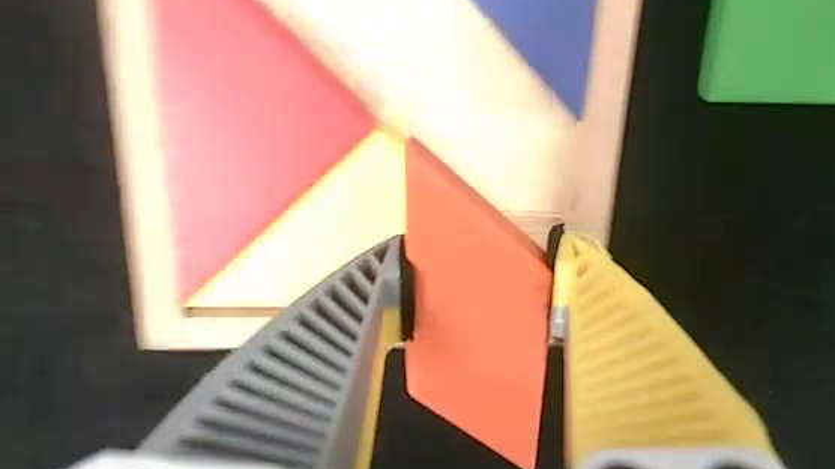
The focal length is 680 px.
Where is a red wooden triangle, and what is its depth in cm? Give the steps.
Pixel: (259, 118)
Opposite edges: (159, 102), (343, 85)
Size in pixels = sqrt((343 - 159)**2 + (102 - 85)**2) = 185 px
True size ~ 4.3 cm
Distance = focal length * true size / size in pixels = 680 * 4.3 / 185 = 15.8 cm
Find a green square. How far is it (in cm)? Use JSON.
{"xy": [786, 20], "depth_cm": 16.3}
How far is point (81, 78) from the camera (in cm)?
16.3
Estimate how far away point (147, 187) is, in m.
0.167
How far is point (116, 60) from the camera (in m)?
0.158
